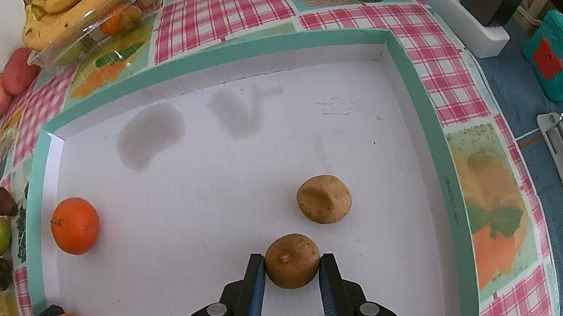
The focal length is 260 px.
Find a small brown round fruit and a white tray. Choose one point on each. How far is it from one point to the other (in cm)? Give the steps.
Small brown round fruit: at (291, 258), depth ~ 11.1 cm
White tray: at (240, 132), depth ~ 15.3 cm
Difference across the image ~ 7.4 cm
Depth difference = 15.3 - 11.1 = 4.2 cm
Straight-line distance = sqrt(difference across the image**2 + depth difference**2) = sqrt(7.4**2 + 4.2**2) = 8.5 cm
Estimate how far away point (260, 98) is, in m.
0.158
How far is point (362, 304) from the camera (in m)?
0.076
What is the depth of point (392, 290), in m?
0.127
